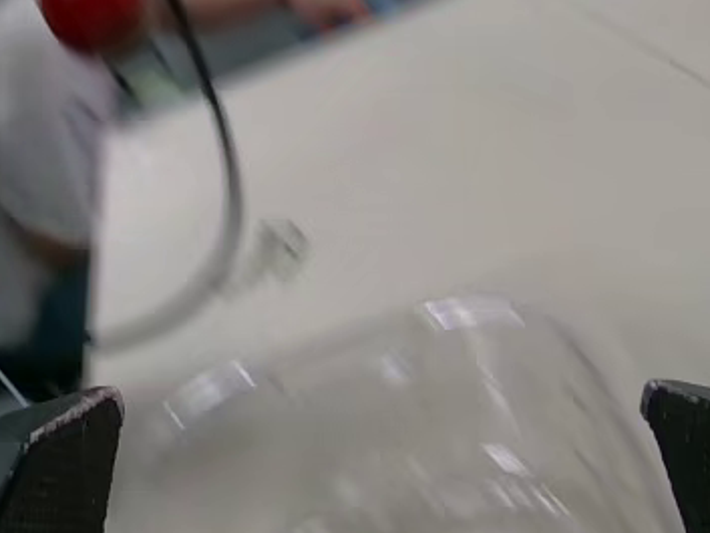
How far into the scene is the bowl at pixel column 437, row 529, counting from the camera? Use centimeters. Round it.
28 centimeters
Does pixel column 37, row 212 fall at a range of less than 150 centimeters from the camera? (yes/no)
yes
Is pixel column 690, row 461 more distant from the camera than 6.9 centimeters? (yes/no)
yes
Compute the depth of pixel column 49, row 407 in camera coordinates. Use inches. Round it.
3 inches
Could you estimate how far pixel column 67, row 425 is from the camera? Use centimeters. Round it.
8 centimeters
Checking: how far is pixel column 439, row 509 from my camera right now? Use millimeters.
288 millimeters
